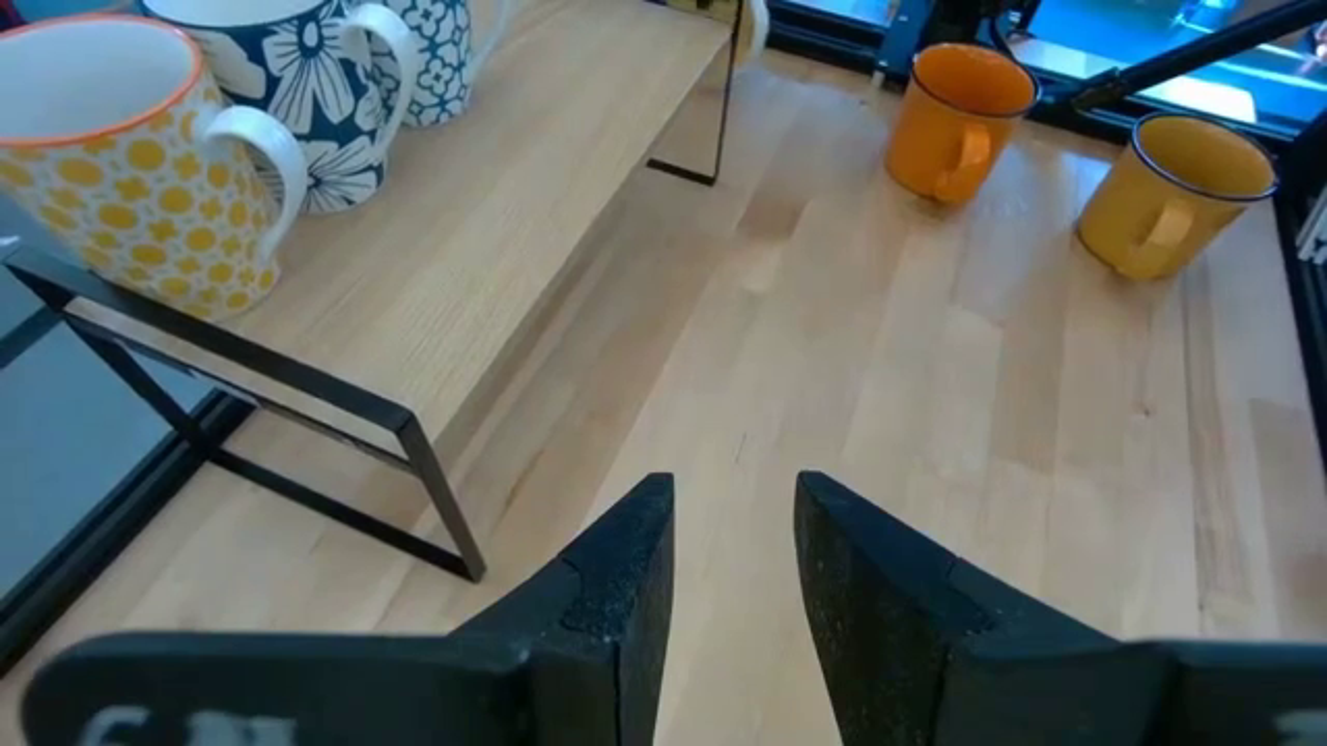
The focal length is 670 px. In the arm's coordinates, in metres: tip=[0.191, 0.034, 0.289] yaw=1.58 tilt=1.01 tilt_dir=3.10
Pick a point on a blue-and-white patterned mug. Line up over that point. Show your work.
Blue-and-white patterned mug: pixel (283, 44)
Going straight down, the gripper lands: below the picture
Offset right in the picture: about -0.170 m
Offset up in the picture: about 0.232 m
Picture right, in the arm's axes = (cos(yaw), sin(yaw)) = (cos(1.58), sin(1.58)) = (-0.009, 1.000)
Picture up, in the arm's axes = (-sin(yaw), cos(yaw)) = (-1.000, -0.009)
Move = offset right * picture right + offset up * picture up = -0.170 * (-0.009, 1.000) + 0.232 * (-1.000, -0.009) = (-0.230, -0.172) m
Target = tip + move = (0.191, 0.034) + (-0.230, -0.172) = (-0.039, -0.138) m
Distance to move = sqrt((-0.230)^2 + (-0.172)^2) = 0.287 m
Lined up already (within 0.02 m)? 0.287 >= 0.02, so no
